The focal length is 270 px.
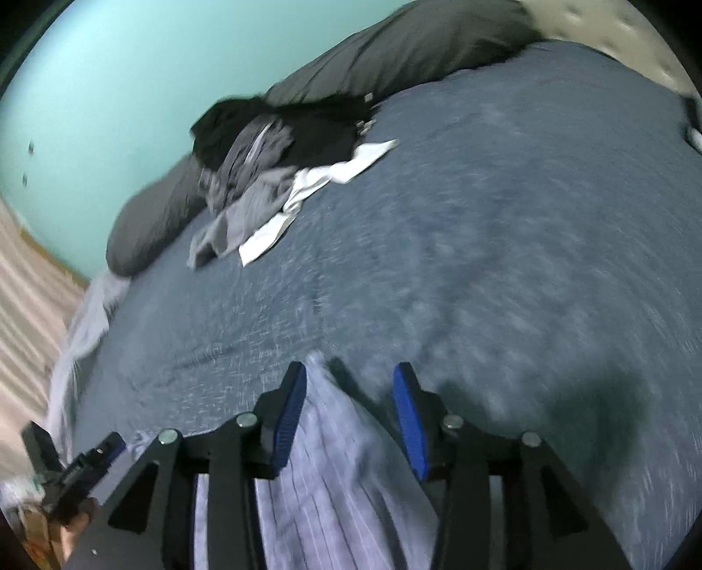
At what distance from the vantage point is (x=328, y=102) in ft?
1.626

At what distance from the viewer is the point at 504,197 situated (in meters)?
0.205

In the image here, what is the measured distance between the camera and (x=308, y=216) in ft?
1.197

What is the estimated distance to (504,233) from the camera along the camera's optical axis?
186 mm

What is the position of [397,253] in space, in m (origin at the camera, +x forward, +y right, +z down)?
(0.233, 0.041, -0.042)

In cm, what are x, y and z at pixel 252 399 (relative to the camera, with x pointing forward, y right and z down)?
(21.9, -8.8, 8.8)

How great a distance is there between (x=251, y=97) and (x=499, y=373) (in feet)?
2.698

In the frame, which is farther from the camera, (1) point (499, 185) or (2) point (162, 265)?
(2) point (162, 265)

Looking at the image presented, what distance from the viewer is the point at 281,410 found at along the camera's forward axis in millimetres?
86

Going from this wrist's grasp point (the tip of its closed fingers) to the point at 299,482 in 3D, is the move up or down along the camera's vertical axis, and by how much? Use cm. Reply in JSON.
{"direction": "down", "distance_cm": 8.3}

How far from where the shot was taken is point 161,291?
1.874 feet

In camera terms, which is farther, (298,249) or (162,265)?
(162,265)

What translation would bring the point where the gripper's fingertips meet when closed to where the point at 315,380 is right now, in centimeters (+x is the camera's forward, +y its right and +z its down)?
(5.1, -2.5, 1.8)

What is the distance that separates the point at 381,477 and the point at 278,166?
1.661ft

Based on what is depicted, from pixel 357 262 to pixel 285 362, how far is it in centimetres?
11.3

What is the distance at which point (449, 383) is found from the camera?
15.1 centimetres

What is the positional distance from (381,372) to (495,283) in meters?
0.101

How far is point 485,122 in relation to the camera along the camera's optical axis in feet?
0.946

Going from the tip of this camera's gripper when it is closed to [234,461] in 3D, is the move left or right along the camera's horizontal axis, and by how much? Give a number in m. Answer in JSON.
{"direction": "left", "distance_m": 0.033}

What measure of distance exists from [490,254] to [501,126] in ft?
0.786

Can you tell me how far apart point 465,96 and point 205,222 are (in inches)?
28.18

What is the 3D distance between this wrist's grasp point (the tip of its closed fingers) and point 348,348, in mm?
73

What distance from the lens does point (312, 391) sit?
17.8cm

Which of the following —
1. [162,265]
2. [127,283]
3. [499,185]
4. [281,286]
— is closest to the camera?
[499,185]

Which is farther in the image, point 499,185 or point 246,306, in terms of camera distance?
point 246,306

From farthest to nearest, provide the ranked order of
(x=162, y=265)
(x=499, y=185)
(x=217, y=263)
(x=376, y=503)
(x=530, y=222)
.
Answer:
(x=162, y=265) > (x=217, y=263) > (x=499, y=185) > (x=530, y=222) > (x=376, y=503)

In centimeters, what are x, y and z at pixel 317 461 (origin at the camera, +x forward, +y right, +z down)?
(14.8, -2.1, 10.1)
